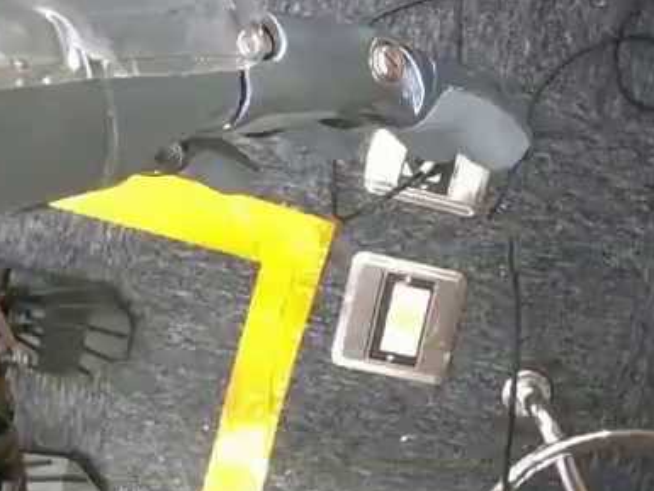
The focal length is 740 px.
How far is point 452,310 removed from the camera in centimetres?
74.0

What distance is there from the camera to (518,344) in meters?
0.71

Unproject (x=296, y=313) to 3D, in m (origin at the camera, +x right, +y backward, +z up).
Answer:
(-0.030, -0.742, -0.069)

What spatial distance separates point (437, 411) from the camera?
74.7cm

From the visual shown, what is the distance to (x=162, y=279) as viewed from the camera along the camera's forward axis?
29.27 inches

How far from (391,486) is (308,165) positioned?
340mm

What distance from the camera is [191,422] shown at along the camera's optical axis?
2.455 ft

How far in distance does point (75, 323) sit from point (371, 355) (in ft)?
0.97

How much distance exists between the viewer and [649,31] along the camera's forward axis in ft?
2.36

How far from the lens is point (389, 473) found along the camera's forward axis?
2.462 feet

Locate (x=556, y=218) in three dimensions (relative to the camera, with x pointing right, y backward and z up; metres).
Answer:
(0.226, -0.726, 0.026)

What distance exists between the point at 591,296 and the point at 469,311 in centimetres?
12.2

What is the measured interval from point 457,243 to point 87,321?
376 mm

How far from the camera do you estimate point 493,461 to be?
0.75 meters

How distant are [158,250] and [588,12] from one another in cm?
47.8

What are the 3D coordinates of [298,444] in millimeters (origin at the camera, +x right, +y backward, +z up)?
(-29, -748, -205)

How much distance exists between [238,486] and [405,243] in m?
0.30

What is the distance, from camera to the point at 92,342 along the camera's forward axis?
0.74 meters
